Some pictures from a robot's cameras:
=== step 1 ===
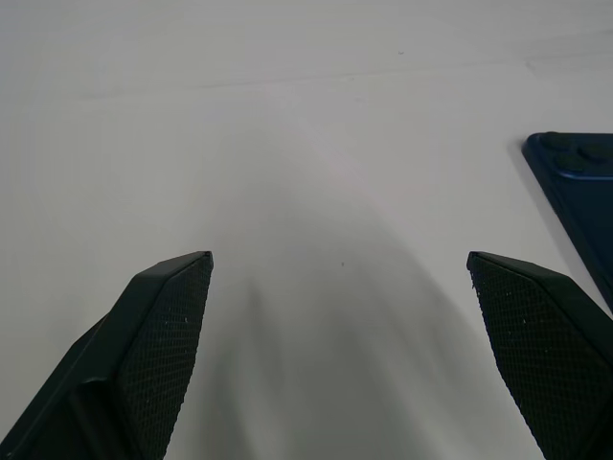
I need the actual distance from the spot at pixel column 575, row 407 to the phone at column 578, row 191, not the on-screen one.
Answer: 0.163 m
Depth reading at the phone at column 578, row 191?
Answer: 0.187 m
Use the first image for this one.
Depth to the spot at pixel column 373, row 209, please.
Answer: 0.181 m
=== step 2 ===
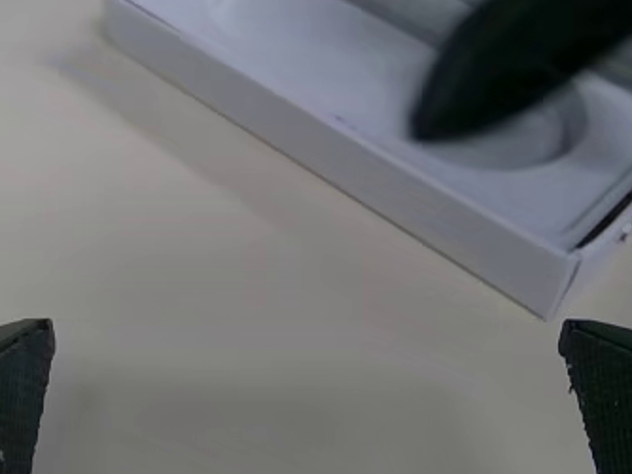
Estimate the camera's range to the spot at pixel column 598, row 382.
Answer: 0.095 m
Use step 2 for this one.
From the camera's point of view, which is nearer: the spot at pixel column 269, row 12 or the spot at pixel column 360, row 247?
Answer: The spot at pixel column 360, row 247
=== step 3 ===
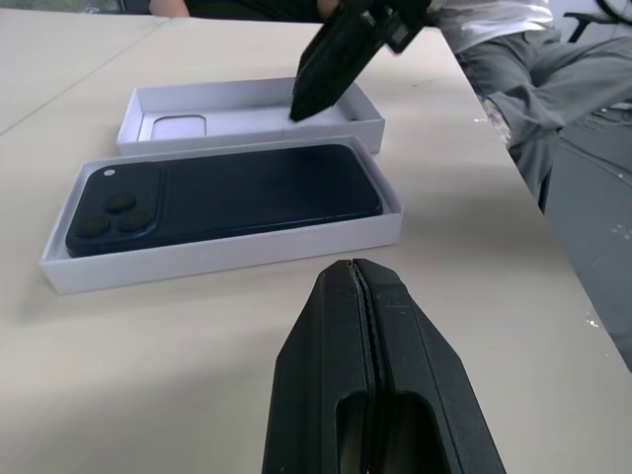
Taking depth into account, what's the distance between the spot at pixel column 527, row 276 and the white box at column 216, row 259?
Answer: 0.158 m
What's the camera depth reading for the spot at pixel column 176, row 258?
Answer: 0.184 m
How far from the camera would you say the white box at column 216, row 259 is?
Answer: 0.189 m
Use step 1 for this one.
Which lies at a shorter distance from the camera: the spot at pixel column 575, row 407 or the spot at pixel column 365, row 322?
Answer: The spot at pixel column 575, row 407
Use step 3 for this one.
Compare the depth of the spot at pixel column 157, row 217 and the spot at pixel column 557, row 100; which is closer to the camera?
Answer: The spot at pixel column 157, row 217
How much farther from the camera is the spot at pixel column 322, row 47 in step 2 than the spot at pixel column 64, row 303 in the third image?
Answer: 0.062 m
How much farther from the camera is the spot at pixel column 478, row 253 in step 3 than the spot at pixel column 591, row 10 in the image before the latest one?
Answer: 0.031 m
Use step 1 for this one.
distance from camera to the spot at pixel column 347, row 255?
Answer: 0.164 m
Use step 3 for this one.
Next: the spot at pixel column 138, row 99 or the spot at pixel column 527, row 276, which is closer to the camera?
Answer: The spot at pixel column 527, row 276
